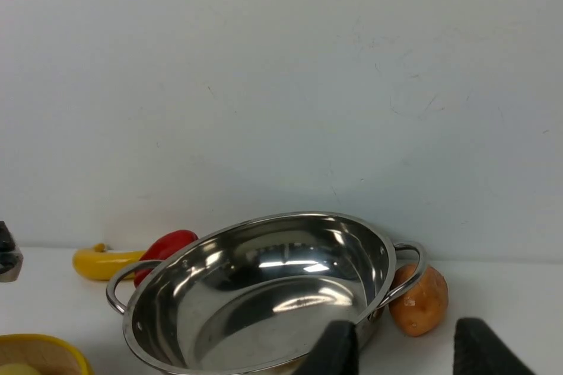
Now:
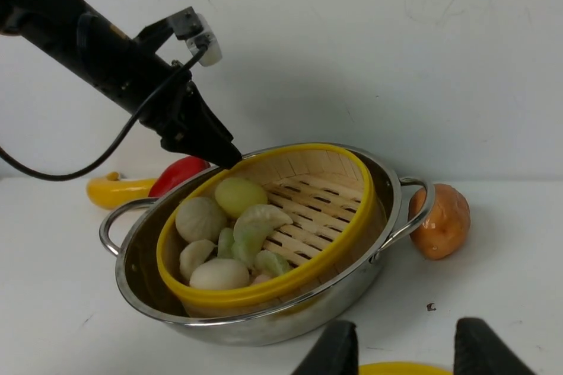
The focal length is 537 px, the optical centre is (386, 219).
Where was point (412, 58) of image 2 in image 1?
[396, 147]
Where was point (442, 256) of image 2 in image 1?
[421, 333]
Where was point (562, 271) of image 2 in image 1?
[535, 350]
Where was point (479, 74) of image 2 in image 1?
[457, 163]
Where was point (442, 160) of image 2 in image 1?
[423, 241]
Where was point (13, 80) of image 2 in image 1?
[12, 153]
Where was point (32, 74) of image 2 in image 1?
[31, 147]
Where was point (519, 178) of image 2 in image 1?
[495, 259]
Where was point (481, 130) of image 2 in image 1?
[459, 213]
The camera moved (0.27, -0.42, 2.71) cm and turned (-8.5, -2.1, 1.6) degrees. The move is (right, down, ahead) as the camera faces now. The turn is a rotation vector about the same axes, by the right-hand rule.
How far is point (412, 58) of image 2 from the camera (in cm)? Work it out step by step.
Same point in image 1: (396, 147)
Lens distortion: small
Corrected for the turn = (396, 147) rotated by (8.5, 2.1, -1.6) degrees = (413, 63)
Disparity in y = 63 − 58 = 5 px, too small to triangulate
Depth by eye ≈ 56.3 cm
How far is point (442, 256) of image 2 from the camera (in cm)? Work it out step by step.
Same point in image 1: (421, 333)
Lens distortion: small
Corrected for the turn = (421, 333) rotated by (8.5, 2.1, -1.6) degrees = (442, 251)
Disparity in y = 251 − 256 = -5 px, too small to triangulate
Depth by eye ≈ 52.0 cm
